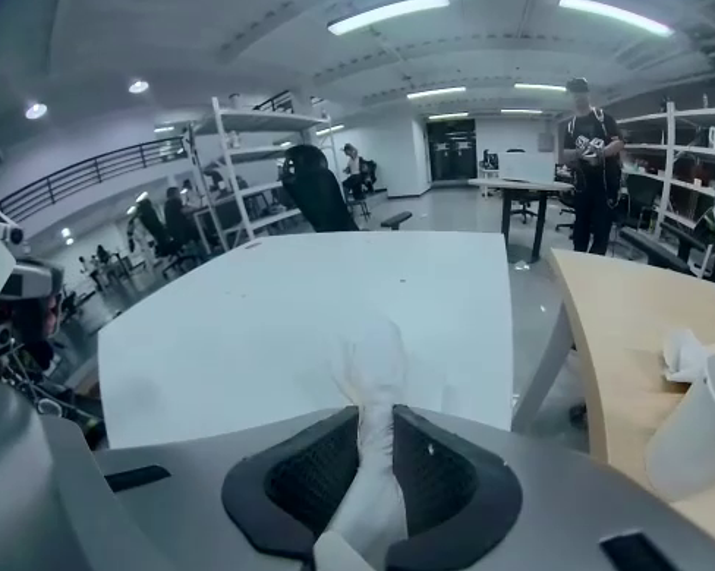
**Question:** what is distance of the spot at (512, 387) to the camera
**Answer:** 12.8 centimeters, roughly.

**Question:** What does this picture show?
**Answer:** A gripper pinches a crumpled white item over a white table in a large workshop-like office with shelves, chairs and several people.

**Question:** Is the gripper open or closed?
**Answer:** Closed on a white item.

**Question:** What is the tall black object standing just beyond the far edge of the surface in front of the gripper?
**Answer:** It is a black office chair.

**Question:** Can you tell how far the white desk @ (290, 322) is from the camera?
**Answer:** It's about 26.1 centimeters away.

